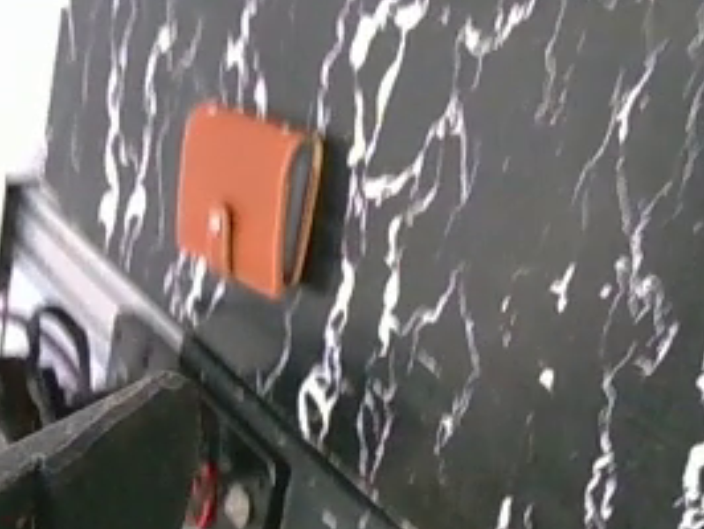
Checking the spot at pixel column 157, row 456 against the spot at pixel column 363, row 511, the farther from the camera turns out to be the spot at pixel column 363, row 511.
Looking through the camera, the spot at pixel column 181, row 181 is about 57 cm away.
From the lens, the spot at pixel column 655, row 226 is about 33 cm away.
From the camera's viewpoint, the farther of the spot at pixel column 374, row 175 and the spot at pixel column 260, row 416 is the spot at pixel column 260, row 416.
